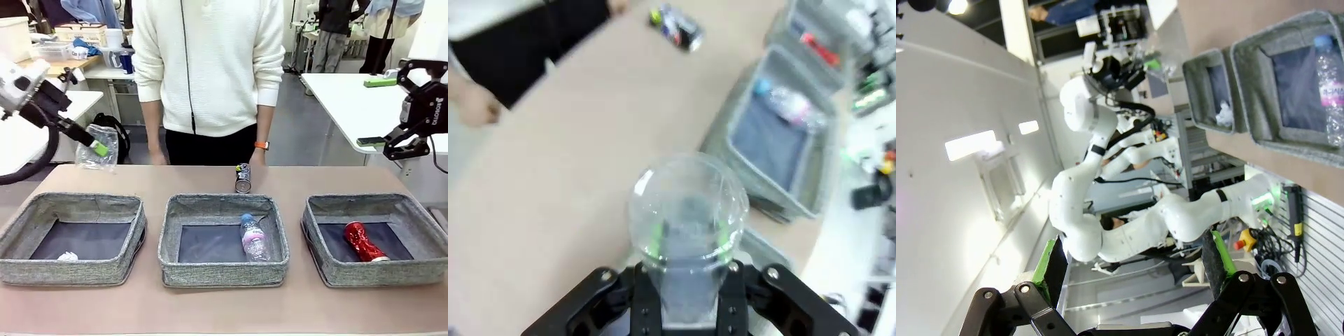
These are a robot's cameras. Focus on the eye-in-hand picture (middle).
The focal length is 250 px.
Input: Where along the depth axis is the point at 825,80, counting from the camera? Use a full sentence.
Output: From the viewpoint of this photo, the point at 825,80 is 0.508 m away.
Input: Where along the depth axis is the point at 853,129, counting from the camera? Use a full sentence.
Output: From the viewpoint of this photo, the point at 853,129 is 0.728 m away.
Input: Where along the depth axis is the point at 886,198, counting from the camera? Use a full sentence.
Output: From the viewpoint of this photo, the point at 886,198 is 0.784 m away.
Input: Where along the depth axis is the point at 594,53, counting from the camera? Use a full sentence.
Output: From the viewpoint of this photo, the point at 594,53 is 0.401 m away.
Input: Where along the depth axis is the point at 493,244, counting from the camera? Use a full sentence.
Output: From the viewpoint of this photo, the point at 493,244 is 0.283 m away.
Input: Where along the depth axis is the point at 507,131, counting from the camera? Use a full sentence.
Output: From the viewpoint of this photo, the point at 507,131 is 0.326 m away.
